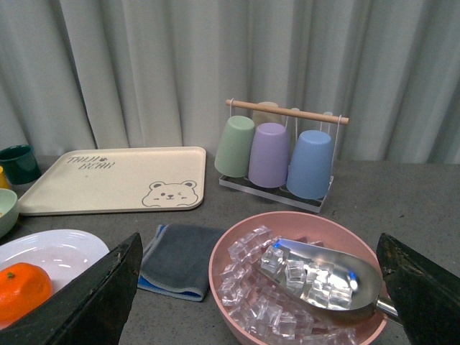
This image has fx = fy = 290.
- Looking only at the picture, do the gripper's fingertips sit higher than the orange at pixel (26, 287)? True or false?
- True.
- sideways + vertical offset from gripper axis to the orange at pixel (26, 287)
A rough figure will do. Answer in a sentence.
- The sideways and vertical offset from the gripper's axis to the orange at pixel (26, 287) is 26 cm left and 23 cm down.
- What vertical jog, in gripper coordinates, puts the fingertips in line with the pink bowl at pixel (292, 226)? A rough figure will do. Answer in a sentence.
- The up/down move of the end effector in its own frame that lines it up with the pink bowl at pixel (292, 226) is 20 cm down.
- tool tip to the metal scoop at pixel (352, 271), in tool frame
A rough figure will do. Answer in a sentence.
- To bring the fingertips to the metal scoop at pixel (352, 271), the gripper must move 13 cm right, 18 cm down and 15 cm forward.
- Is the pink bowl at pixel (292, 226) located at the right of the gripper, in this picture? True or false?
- True.
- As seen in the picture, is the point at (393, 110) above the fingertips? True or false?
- True.
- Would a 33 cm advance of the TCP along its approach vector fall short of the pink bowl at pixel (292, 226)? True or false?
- False.
